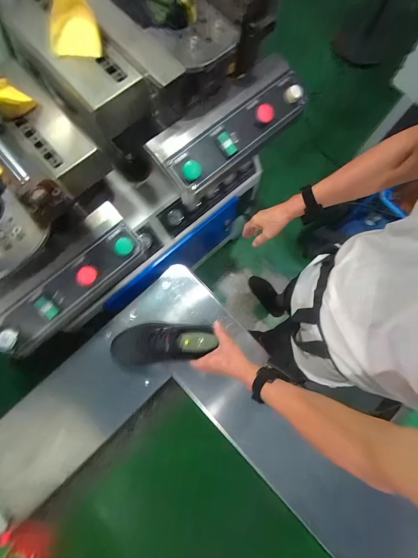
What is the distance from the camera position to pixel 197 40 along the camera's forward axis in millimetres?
475

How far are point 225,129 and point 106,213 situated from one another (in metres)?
0.355

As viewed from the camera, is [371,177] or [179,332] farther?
[179,332]

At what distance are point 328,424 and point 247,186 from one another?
0.766 m

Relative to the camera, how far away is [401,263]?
11.19 inches

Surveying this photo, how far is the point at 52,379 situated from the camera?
695 mm

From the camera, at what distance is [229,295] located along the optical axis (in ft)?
4.451

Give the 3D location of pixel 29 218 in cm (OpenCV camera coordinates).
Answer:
(-34.7, -11.6, 47.2)

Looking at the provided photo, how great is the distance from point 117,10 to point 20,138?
331 millimetres

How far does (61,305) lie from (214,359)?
38.3cm

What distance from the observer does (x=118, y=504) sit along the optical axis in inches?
26.82

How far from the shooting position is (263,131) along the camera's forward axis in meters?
0.585

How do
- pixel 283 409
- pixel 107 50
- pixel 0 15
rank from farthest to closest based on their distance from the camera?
pixel 0 15
pixel 107 50
pixel 283 409

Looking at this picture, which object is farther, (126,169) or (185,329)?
(126,169)

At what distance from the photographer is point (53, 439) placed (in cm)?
65.5

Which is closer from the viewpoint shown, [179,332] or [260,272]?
[179,332]

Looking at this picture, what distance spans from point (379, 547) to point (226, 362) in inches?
41.82

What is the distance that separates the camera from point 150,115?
0.546 meters

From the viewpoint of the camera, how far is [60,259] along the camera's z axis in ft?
1.896

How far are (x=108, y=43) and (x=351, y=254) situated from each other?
608 millimetres

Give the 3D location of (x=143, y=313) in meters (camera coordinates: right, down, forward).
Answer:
(-0.190, 0.100, 0.715)

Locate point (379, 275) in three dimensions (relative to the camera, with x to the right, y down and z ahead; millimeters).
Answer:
(227, -5, 326)

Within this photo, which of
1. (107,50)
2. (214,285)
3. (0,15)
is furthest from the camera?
(214,285)
